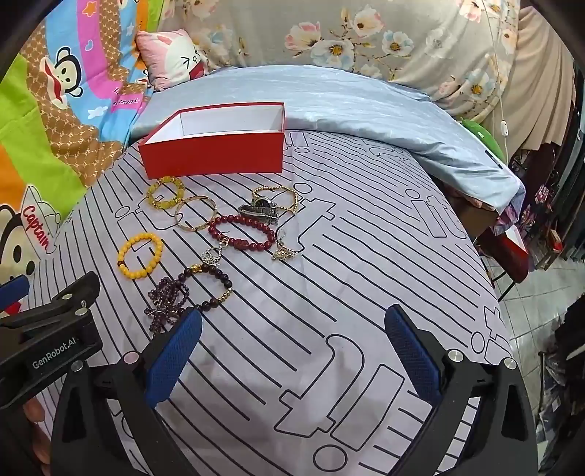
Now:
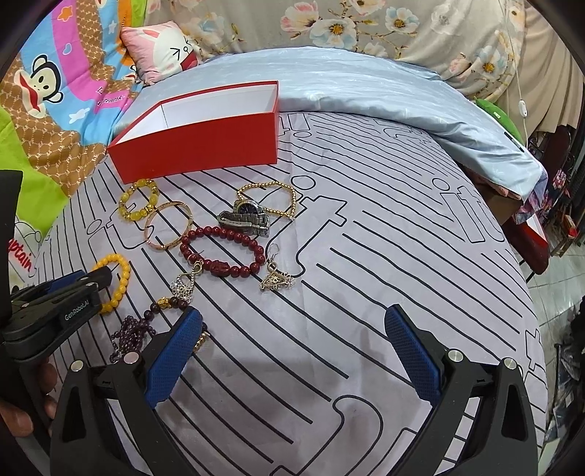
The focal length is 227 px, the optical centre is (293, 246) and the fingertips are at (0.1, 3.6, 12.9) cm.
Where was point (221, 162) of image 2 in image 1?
[236, 168]
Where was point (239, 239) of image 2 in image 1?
[255, 225]
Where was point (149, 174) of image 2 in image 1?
[174, 173]
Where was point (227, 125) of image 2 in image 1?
[241, 139]
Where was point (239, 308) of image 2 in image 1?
[256, 272]
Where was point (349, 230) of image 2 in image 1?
[336, 223]
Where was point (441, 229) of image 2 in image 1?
[409, 226]
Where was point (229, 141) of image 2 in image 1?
[245, 152]
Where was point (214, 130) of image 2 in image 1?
[230, 143]
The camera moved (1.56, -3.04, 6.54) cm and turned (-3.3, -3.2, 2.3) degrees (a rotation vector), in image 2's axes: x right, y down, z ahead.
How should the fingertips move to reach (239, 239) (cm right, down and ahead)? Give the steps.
Same point in image 1: (255, 225)
Lens distortion: small
Without the rotation = (255, 225) rotated by (3.3, 3.2, -2.3) degrees = (267, 213)
Shift in x = 267 - 239 = 28 px
Pixels from centre = 267 - 293 = -26 px
Depth = (focal length · move right - pixels from centre · move ahead) / shift = (227 · 1.56 - (-26) · 6.54) / 28 = (354.12 - (-170.04)) / 28 = 524.16 / 28 = 18.7 cm
Right of the camera ≈ -4.6 cm
Down from the camera ≈ -0.6 cm
From the fingertips = (right, down, depth) - fingertips = (-4.6, -0.6, 18.7) - (0.1, 3.6, 12.9) = (-4.7, -4.2, 5.8) cm
Between the fingers? no
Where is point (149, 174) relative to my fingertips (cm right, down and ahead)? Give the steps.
Same point in image 1: (174, 173)
Lens distortion: too large to triangulate
Depth by eye ≈ 24.6 cm
Right of the camera ≈ -19.1 cm
Down from the camera ≈ -9.5 cm
From the fingertips = (right, down, depth) - fingertips = (-19.1, -9.5, 24.6) - (0.1, 3.6, 12.9) = (-19.2, -13.1, 11.7) cm
Between the fingers? no
